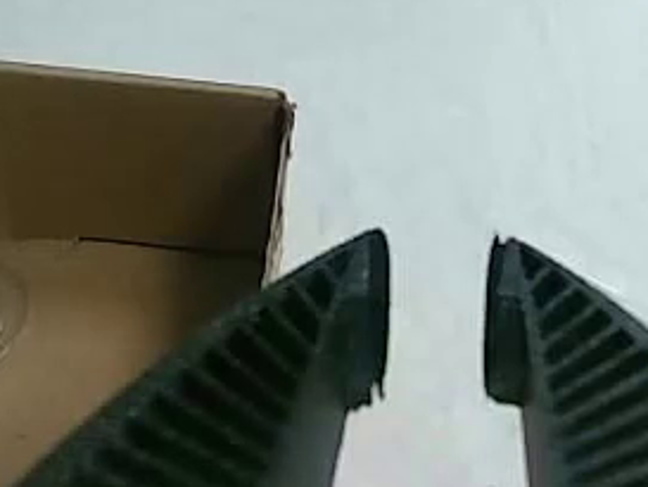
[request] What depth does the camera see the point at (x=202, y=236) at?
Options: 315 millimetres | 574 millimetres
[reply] 315 millimetres
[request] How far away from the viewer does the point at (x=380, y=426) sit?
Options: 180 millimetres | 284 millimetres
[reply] 284 millimetres
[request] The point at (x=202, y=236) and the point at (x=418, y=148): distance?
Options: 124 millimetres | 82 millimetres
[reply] 82 millimetres
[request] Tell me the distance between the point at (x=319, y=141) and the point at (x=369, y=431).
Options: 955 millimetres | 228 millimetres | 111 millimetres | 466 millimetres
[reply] 111 millimetres
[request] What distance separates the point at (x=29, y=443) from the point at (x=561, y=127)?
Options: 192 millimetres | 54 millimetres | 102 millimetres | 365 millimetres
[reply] 192 millimetres
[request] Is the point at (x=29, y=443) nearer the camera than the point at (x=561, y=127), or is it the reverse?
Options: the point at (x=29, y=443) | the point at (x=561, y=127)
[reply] the point at (x=29, y=443)
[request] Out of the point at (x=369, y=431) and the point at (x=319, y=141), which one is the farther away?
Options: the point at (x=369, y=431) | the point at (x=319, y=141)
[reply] the point at (x=319, y=141)
